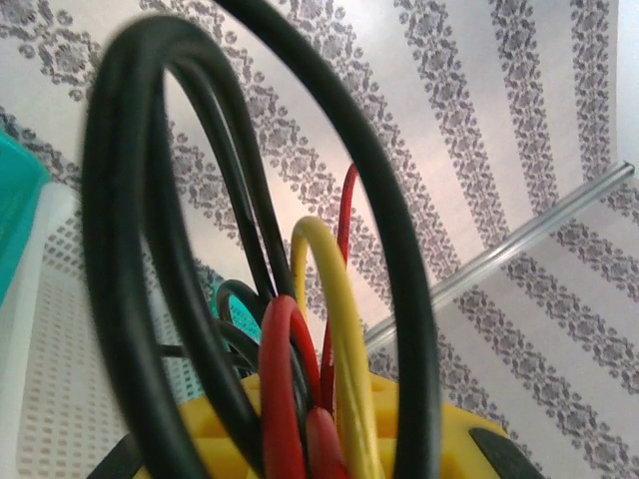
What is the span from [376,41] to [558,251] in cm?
64.2

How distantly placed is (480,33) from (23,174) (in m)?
0.651

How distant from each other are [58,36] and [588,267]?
3.260 feet

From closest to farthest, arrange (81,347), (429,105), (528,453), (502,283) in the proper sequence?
(81,347)
(429,105)
(528,453)
(502,283)

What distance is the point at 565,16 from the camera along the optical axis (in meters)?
0.632

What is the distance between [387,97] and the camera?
2.004ft

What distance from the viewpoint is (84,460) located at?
378mm

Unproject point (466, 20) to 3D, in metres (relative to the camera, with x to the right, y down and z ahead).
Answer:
(0.229, -0.331, 0.578)

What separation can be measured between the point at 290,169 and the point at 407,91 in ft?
0.730

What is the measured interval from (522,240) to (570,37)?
0.430 metres

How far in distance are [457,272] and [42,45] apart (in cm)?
87.7

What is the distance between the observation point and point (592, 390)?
710 mm

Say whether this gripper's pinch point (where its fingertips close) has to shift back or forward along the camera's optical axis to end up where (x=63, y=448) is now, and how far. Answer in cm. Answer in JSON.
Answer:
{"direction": "forward", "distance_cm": 27.3}

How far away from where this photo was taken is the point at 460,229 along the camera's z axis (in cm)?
86.0

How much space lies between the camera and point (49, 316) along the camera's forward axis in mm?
446

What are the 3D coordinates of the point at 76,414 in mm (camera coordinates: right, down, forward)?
(-244, 177, 400)

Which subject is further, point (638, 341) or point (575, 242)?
point (575, 242)

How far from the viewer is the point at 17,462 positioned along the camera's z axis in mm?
327

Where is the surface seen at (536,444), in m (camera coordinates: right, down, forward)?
(0.409, 0.369, 0.709)

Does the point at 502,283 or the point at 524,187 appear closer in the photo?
the point at 524,187

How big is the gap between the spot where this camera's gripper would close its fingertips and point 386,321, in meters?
0.905

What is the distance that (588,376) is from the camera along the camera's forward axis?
0.724m

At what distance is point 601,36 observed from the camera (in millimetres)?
678

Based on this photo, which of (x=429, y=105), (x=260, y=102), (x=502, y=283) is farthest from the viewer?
(x=502, y=283)

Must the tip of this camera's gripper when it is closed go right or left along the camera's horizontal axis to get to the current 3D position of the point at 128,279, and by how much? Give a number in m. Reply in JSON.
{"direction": "left", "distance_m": 0.023}

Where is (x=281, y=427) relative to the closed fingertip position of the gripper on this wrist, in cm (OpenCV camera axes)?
(-0.6, -0.5, -3.1)

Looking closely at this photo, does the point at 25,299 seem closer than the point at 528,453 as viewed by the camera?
Yes
